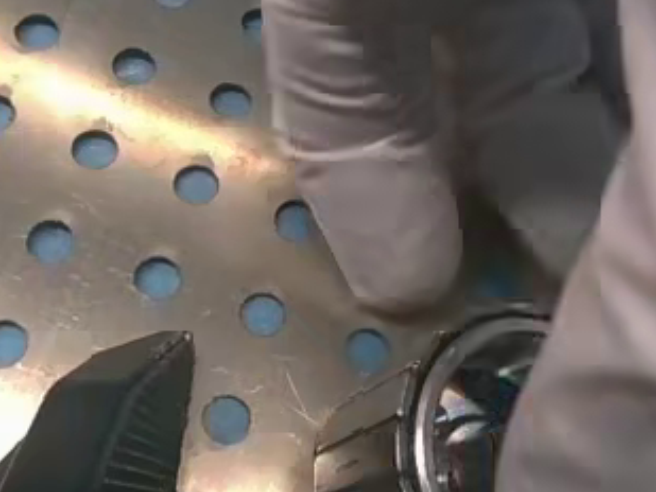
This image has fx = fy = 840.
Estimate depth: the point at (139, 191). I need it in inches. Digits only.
5.3
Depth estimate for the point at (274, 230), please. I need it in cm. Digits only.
13.6
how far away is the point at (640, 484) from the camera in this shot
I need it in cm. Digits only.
6.3
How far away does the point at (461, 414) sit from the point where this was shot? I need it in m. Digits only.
0.091
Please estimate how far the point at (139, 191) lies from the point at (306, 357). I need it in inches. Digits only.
1.5
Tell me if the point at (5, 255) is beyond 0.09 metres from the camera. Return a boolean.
true
